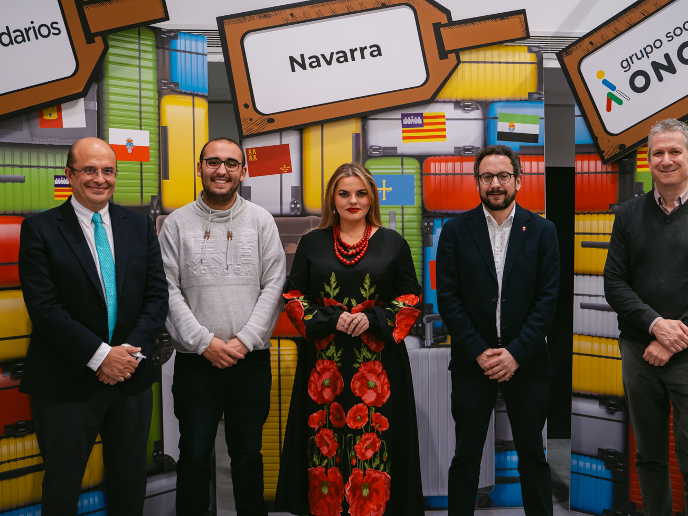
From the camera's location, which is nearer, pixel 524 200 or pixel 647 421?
pixel 647 421

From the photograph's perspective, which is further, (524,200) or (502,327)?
(524,200)

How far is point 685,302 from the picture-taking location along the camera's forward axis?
2248mm

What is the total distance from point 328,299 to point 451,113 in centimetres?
137

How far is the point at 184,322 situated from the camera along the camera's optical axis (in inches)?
94.3

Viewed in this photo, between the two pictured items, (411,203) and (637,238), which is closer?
(637,238)

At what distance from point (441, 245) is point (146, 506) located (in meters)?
1.87

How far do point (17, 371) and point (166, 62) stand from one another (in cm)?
156

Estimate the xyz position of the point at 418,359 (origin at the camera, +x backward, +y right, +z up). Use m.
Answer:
(-3.14, 0.40, -0.53)

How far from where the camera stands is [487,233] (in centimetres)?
246

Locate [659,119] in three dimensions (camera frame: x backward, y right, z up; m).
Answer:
(-2.81, 1.53, 0.67)

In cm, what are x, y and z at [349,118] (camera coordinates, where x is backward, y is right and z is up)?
(-311, 3, 73)

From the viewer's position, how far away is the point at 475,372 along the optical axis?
244cm

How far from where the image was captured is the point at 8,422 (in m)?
2.61

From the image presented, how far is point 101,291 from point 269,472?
59.7 inches

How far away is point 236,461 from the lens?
8.27ft

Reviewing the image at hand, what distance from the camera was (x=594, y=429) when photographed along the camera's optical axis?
3084 millimetres

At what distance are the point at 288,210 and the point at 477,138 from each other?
42.2 inches

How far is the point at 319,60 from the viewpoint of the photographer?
10.1ft

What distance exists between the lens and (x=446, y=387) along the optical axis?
3.13m

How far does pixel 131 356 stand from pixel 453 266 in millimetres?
1307
